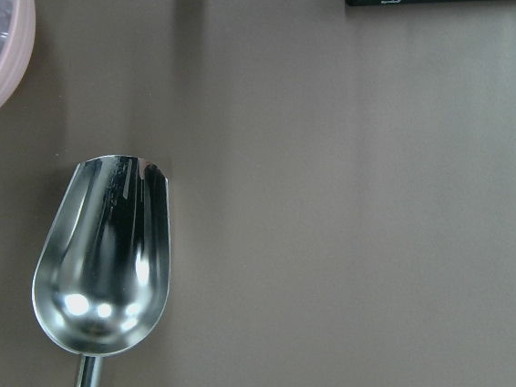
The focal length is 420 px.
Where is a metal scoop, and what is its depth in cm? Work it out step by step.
Pixel: (101, 276)
Opposite edges: (77, 352), (145, 160)
Span in the image = sqrt((145 - 77)^2 + (352 - 160)^2) = 204 px
Real span: about 15.0 cm
Distance = focal length * real span / span in the image = 420 * 15.0 / 204 = 30.9 cm
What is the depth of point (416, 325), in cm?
35.8
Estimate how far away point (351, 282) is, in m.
0.355
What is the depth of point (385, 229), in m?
0.354
